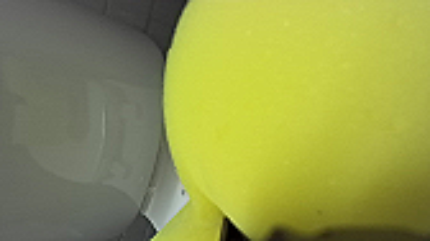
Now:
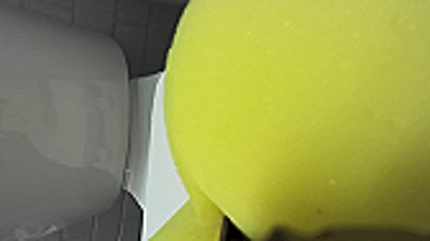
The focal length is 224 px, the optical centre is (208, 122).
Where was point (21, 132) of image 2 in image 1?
[34, 140]
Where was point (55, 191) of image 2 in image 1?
[62, 214]
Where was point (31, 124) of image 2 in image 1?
[48, 131]
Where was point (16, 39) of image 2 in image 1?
[44, 23]
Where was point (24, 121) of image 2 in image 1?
[39, 128]
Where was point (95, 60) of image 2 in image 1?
[133, 59]
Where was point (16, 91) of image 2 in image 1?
[36, 88]
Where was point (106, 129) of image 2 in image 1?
[133, 143]
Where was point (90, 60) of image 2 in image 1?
[127, 59]
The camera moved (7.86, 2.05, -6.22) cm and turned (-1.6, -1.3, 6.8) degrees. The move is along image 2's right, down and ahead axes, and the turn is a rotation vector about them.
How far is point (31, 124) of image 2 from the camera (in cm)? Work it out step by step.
In image 1: (48, 131)
Lens distortion: small
Corrected for the turn = (48, 131) rotated by (1.6, 1.3, -6.8) degrees = (58, 143)
Disparity in x = 58 - 31 = 27 px
Pixels from centre = 58 - 208 = -150 px
Depth = (focal length * move right - pixels from centre * move ahead) / disparity = (224 * 7.86 - (-150) * (-6.22)) / 27 = (1760.64 - 933) / 27 = 827.64 / 27 = 30.7 cm
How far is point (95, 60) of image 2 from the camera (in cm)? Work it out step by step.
In image 1: (133, 59)
Lens distortion: small
Corrected for the turn = (133, 59) rotated by (1.6, 1.3, -6.8) degrees = (131, 62)
Disparity in x = 131 - 95 = 36 px
Pixels from centre = 131 - 208 = -77 px
Depth = (focal length * move right - pixels from centre * move ahead) / disparity = (224 * 7.86 - (-77) * (-6.22)) / 36 = (1760.64 - 478.94) / 36 = 1281.7 / 36 = 35.6 cm
